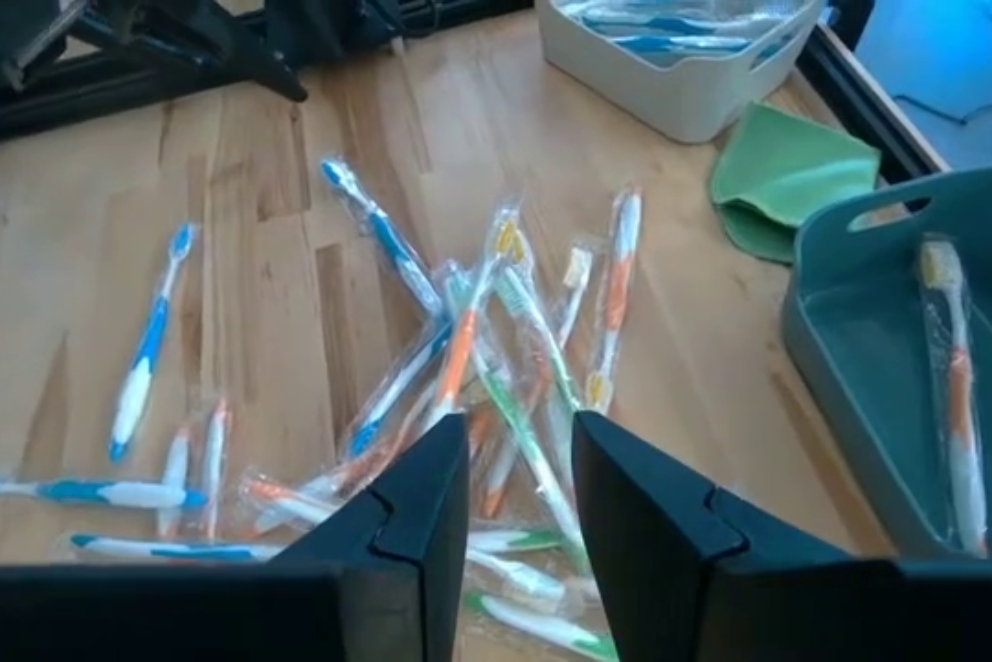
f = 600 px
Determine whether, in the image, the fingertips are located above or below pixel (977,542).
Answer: Above.
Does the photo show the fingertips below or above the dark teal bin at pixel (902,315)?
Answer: Below.
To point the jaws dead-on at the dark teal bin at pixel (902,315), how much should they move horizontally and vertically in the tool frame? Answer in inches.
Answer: Right: 9.8 inches; down: 2.4 inches.
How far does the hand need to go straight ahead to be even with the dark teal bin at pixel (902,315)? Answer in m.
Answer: 0.242 metres.
